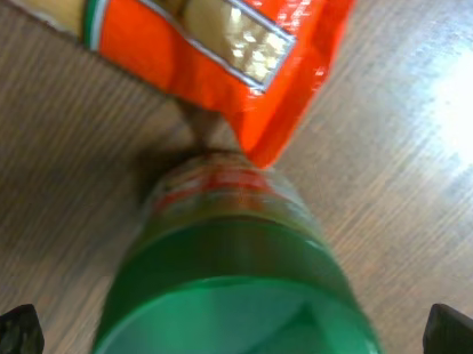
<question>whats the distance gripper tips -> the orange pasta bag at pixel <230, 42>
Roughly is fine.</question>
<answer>I'd put it at 0.07 metres.</answer>
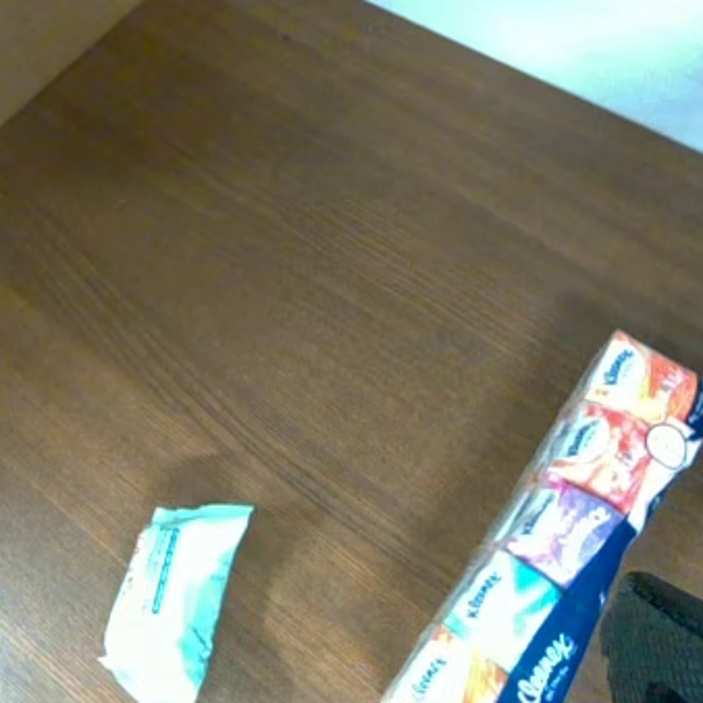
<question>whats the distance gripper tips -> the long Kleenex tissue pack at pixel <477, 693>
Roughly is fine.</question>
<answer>I'd put it at 0.30 metres.</answer>
